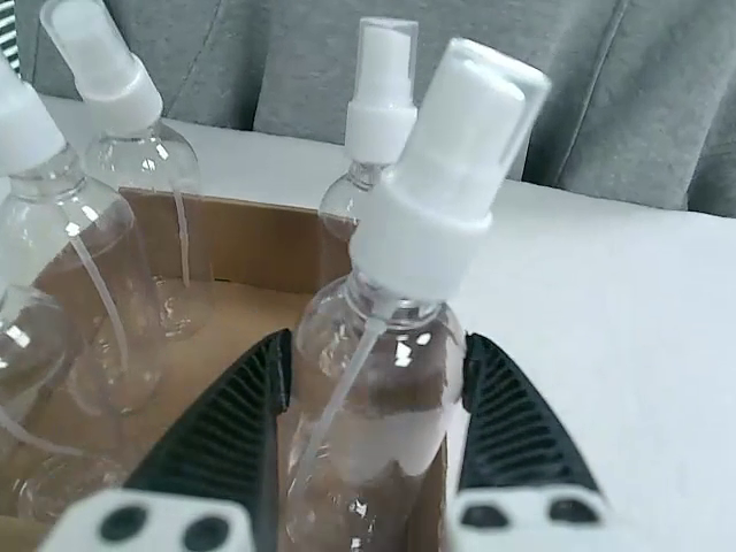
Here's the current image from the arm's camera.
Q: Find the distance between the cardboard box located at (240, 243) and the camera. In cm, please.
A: Its depth is about 27.4 centimeters.
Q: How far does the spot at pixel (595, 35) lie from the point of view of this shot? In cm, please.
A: I'd say 33.2 centimeters.
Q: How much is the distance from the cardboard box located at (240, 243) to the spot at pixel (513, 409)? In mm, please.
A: That's roughly 202 millimeters.
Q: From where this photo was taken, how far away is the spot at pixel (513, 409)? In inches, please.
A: Somewhere near 4.1 inches.
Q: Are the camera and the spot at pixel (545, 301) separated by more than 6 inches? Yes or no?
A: yes
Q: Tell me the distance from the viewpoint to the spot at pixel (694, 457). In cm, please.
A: Its depth is about 25.0 centimeters.
